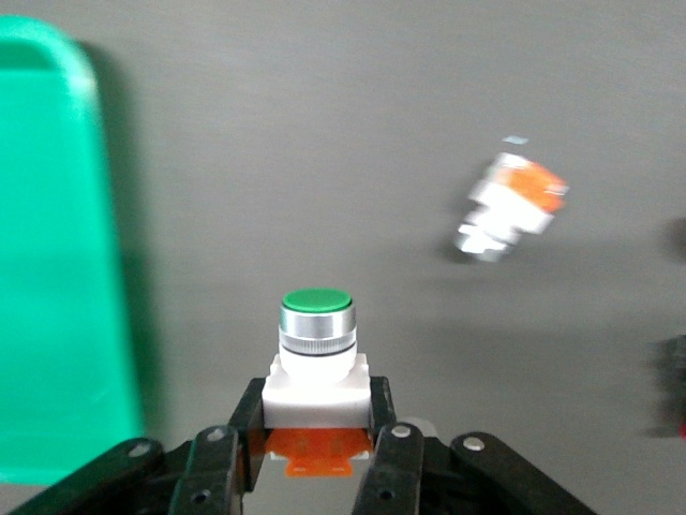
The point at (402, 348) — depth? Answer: 12.0 in
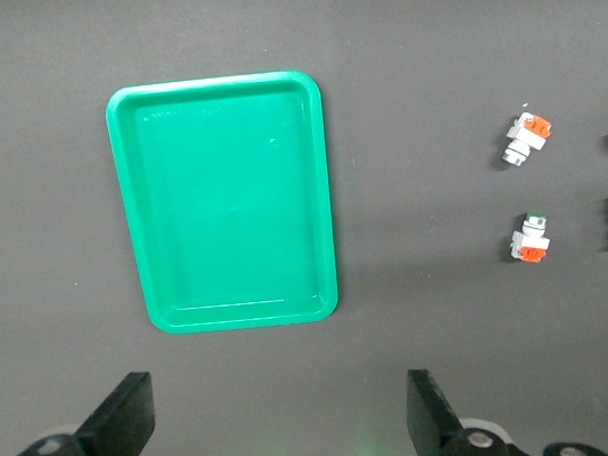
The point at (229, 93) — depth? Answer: 21.6 in
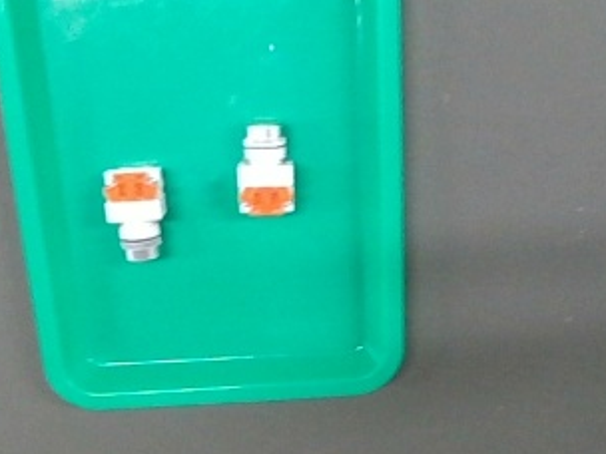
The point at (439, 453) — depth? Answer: 24.3 in
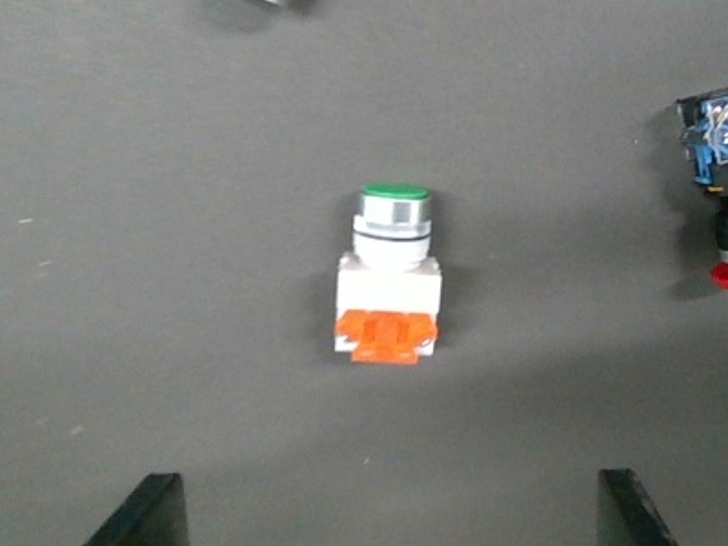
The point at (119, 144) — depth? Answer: 10.7 in
